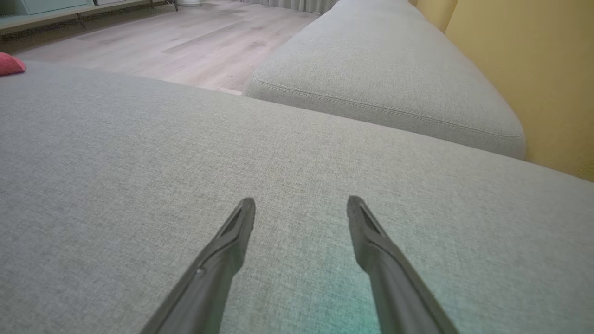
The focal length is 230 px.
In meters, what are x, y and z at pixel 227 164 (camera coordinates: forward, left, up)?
(0.174, 0.053, 0.016)

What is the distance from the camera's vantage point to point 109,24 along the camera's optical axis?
1.823 meters

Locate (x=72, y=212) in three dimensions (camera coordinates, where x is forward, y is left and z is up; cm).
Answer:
(13.1, 13.5, -1.6)

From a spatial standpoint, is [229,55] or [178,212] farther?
[229,55]

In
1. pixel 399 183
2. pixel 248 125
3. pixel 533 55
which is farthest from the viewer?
pixel 533 55

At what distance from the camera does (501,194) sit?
19.0cm

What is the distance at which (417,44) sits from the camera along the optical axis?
1.956 feet

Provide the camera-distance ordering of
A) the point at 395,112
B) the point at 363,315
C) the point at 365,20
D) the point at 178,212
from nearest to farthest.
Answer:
the point at 363,315
the point at 178,212
the point at 395,112
the point at 365,20

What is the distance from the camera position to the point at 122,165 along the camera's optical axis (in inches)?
6.39

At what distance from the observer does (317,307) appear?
0.110 metres

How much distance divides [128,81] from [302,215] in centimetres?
30.4

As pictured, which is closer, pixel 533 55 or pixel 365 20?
pixel 533 55

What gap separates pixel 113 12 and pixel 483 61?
299.2 cm

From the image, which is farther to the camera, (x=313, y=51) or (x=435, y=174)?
(x=313, y=51)

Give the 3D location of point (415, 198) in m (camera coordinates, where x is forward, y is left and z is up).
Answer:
(0.169, -0.088, -0.010)

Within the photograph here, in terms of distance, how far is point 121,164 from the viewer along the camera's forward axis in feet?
0.532

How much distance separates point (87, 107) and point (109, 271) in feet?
0.660

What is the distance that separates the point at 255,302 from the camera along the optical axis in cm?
10.8

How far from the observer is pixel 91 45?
1.435 meters

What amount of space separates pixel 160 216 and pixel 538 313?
0.222 metres

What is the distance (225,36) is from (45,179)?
6.759 feet

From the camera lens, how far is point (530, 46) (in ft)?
1.541

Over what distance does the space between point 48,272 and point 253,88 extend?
401mm
